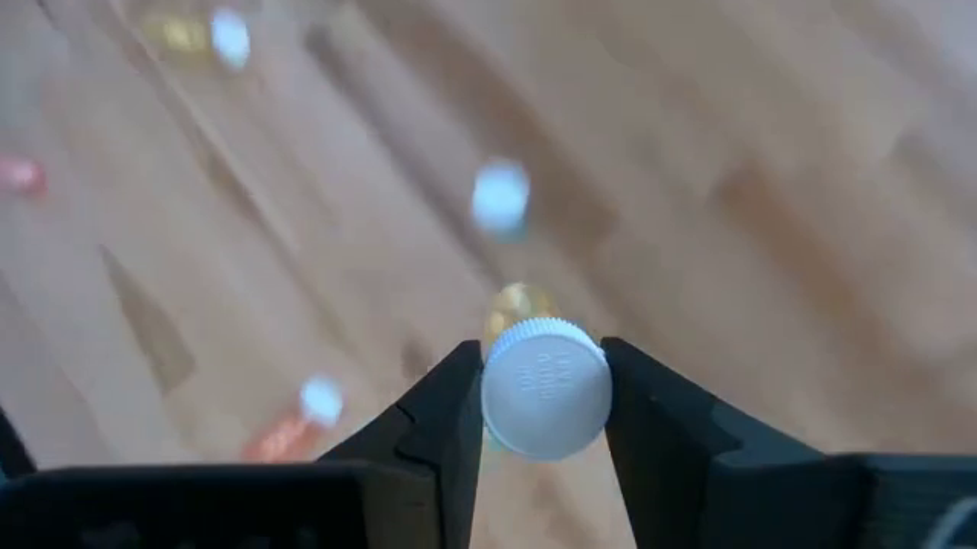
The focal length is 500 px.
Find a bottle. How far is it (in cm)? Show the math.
Position in the image: (286, 443)
Endpoints: (282, 415), (316, 446)
Span in pixels = sqrt((316 - 282)^2 + (446 - 415)^2) = 46 px
Real span ≈ 2.9 cm
Distance from the camera = focal length * real span / span in pixels = 500 * 2.9 / 46 = 31.5 cm
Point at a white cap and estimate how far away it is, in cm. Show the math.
Position in the image: (547, 372)
Endpoints: (546, 319), (546, 459)
Span in pixels = 459 - 319 = 140 px
Real span ≈ 2.7 cm
Distance from the camera = focal length * real span / span in pixels = 500 * 2.7 / 140 = 9.6 cm
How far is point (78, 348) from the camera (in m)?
0.330
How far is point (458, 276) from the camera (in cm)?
30.4
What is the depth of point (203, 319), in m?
0.321
